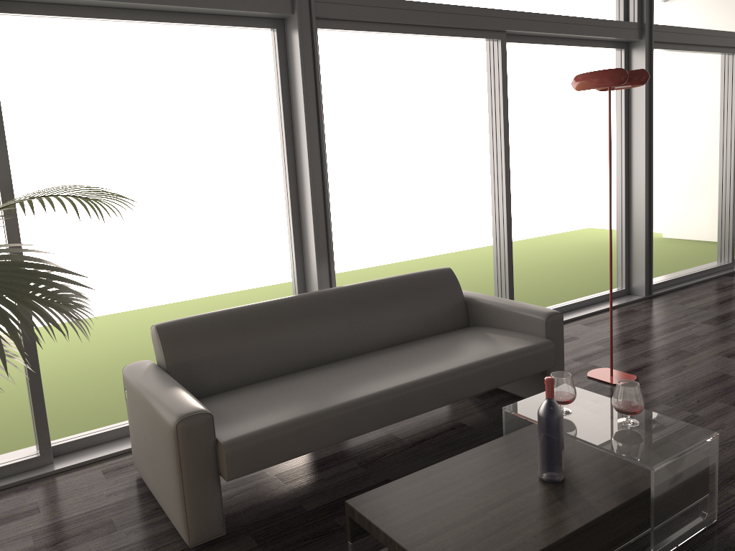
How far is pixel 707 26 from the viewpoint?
805cm

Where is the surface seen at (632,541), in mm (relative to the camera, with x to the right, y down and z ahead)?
(882, 966, 2114)

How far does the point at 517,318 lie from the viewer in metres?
3.48

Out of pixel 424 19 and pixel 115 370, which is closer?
pixel 424 19

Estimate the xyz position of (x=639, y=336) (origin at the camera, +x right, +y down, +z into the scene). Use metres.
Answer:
(1.97, 0.62, 4.59)

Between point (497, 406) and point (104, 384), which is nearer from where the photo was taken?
point (497, 406)

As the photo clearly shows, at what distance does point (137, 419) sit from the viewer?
108 inches

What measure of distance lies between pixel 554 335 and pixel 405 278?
88 centimetres

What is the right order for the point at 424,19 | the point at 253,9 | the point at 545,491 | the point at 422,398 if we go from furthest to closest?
the point at 424,19
the point at 253,9
the point at 422,398
the point at 545,491

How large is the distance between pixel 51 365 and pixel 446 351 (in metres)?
3.24

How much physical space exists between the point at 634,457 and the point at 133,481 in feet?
7.11

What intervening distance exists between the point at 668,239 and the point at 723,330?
4.45 m

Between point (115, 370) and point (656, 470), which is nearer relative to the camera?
point (656, 470)

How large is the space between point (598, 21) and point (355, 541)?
4.38 m

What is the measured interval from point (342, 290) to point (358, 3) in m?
1.72

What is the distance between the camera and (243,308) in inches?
124

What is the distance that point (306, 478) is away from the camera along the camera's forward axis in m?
2.85

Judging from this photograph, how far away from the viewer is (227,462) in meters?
2.32

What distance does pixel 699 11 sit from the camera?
810 cm

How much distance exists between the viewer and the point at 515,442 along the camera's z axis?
2535mm

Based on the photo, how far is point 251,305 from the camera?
10.4 ft

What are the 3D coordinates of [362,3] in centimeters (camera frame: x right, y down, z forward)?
(-3, -148, 381)

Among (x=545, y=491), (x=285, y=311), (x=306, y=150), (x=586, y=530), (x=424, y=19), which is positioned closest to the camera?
(x=586, y=530)
